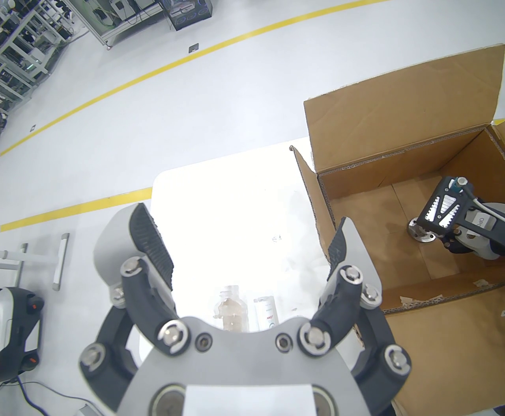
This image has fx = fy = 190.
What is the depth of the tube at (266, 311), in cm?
42.5
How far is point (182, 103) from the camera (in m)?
1.651
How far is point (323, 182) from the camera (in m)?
0.367
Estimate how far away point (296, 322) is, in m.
0.066
